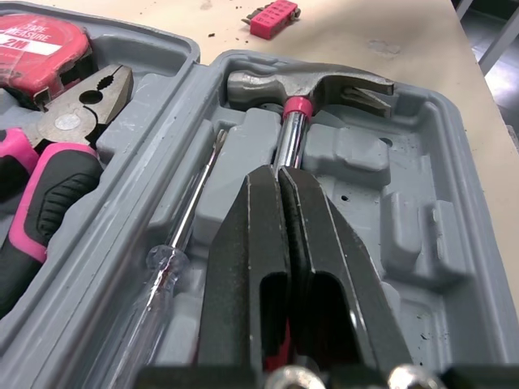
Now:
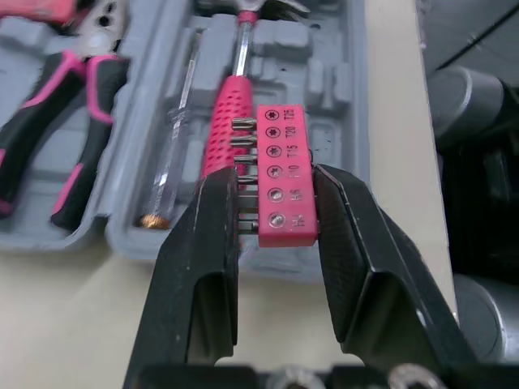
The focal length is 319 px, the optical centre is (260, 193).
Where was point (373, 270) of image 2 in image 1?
on the gripper
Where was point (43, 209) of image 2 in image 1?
out of view
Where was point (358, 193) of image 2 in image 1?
on the gripper
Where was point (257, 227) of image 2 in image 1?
moved
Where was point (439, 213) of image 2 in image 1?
out of view
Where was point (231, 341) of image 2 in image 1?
on the gripper
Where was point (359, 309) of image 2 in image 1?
on the gripper
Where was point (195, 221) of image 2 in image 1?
on the gripper
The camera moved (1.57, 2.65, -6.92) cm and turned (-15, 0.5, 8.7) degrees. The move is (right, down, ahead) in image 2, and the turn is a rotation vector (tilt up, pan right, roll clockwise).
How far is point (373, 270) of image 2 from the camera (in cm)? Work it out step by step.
Same point in image 1: it moves with the camera, so can't triangulate
Depth: about 5.7 cm
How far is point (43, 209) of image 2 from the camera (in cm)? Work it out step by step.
Same point in image 1: out of view, so can't triangulate
Depth: about 15.5 cm
